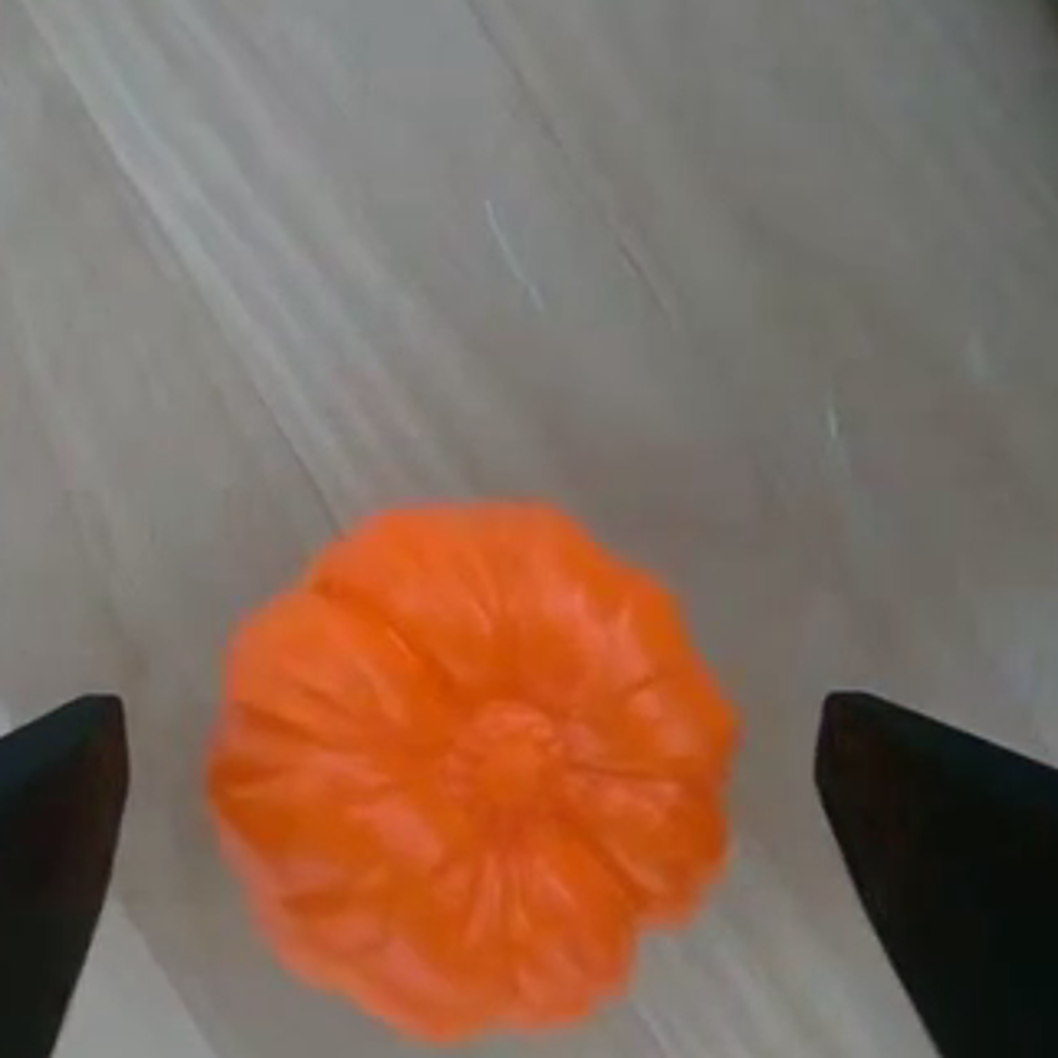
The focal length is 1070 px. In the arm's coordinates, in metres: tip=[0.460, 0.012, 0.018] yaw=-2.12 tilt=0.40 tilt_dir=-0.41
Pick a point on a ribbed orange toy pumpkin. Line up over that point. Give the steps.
Ribbed orange toy pumpkin: at (468, 763)
Where the gripper would land: (484, 751)
Gap right in the picture: about -0.003 m
Gap up in the picture: about 0.001 m
Picture right, in the arm's axes = (cos(yaw), sin(yaw)) = (cos(-2.12), sin(-2.12)) = (-0.522, -0.853)
Picture up, in the arm's axes = (-sin(yaw), cos(yaw)) = (0.853, -0.522)
Move = gap right * picture right + gap up * picture up = -0.003 * (-0.522, -0.853) + 0.001 * (0.853, -0.522) = (0.002, 0.002) m
Target = tip + move = (0.460, 0.012) + (0.002, 0.002) = (0.462, 0.014) m
Length of the move = sqrt(0.002^2 + 0.002^2) = 0.003 m
Lined up already (within 0.02 m)? 0.003 < 0.02, so yes
